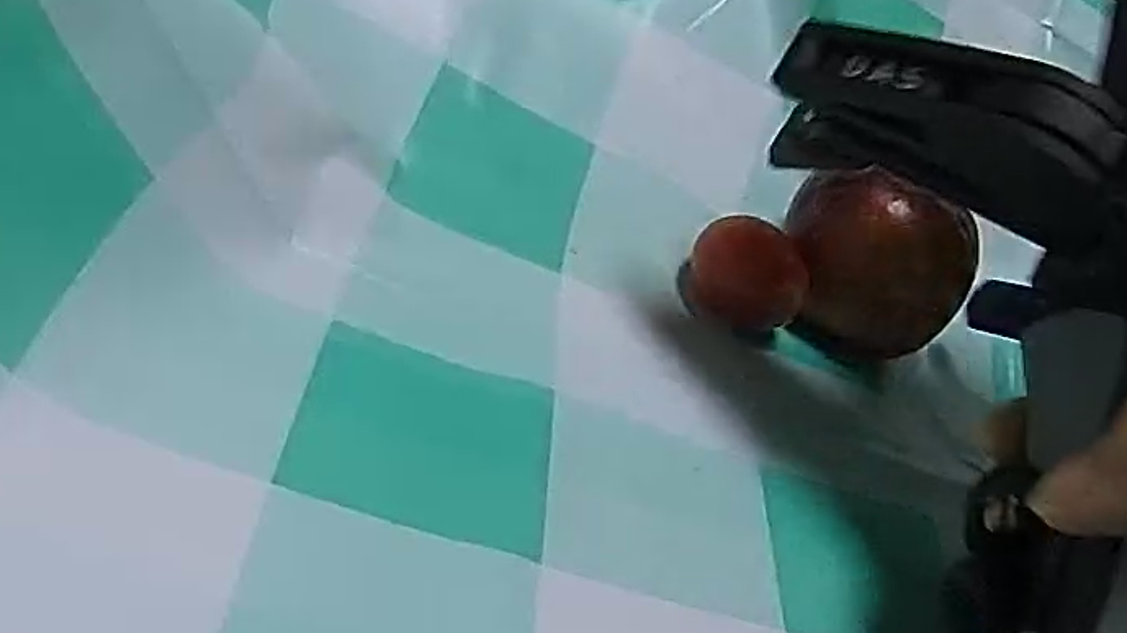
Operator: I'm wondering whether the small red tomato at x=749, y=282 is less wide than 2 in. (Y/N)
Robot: Y
